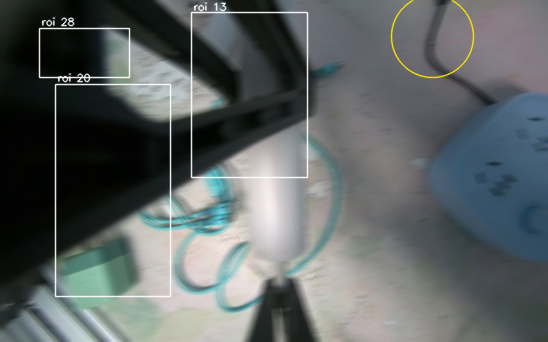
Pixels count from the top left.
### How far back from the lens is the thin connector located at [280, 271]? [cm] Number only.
8.0

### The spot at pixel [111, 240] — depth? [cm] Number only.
19.6

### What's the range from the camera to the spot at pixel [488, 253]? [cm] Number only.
16.7

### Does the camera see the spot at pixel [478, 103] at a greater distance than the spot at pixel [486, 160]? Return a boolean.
True

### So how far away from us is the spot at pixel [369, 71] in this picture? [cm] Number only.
18.0

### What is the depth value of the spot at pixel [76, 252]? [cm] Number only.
19.2

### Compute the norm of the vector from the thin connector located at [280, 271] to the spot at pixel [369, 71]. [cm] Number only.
18.4

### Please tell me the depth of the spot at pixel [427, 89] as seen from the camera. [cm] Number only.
17.6

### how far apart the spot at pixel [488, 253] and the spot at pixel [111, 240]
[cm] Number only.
35.5

